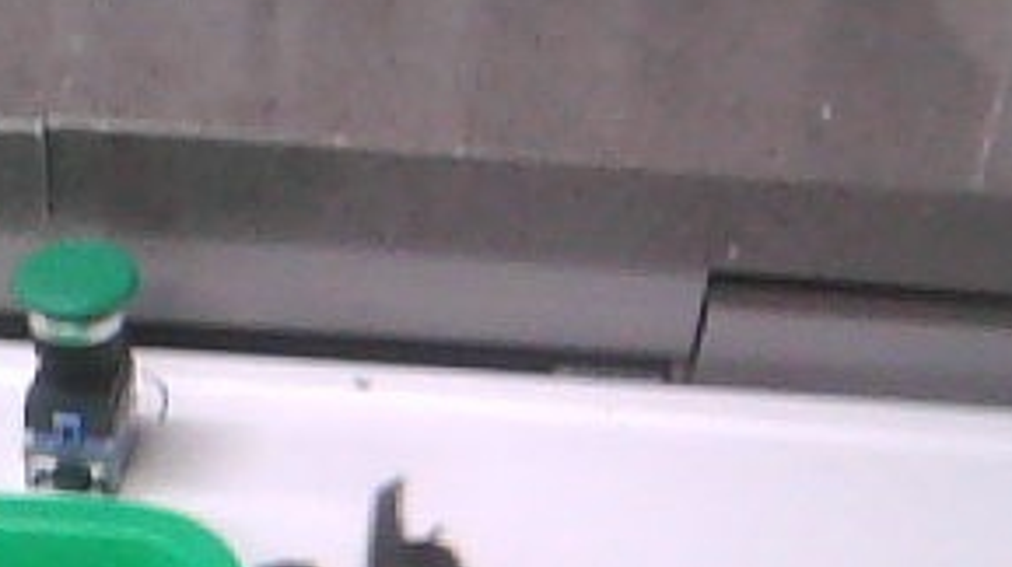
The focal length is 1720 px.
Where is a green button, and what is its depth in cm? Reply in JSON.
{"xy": [71, 278], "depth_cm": 51.9}
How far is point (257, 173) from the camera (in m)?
0.56
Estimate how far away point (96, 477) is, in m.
0.54
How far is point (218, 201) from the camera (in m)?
0.57
